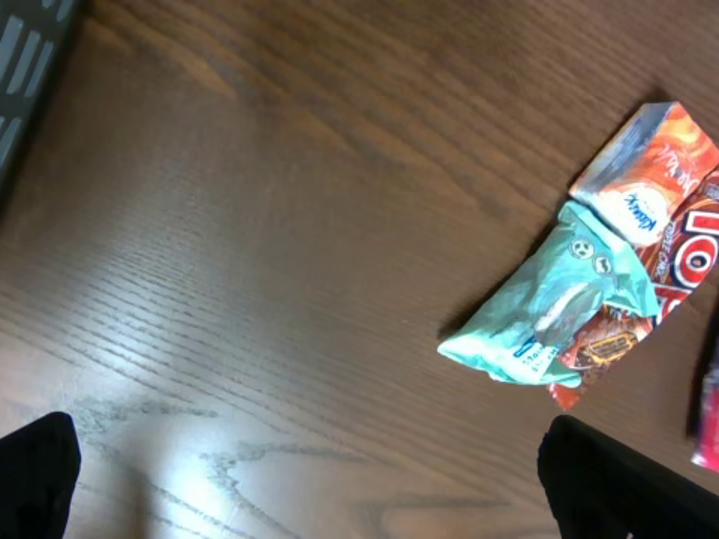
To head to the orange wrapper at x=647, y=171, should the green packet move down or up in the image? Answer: Up
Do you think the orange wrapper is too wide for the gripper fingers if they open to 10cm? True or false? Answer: False
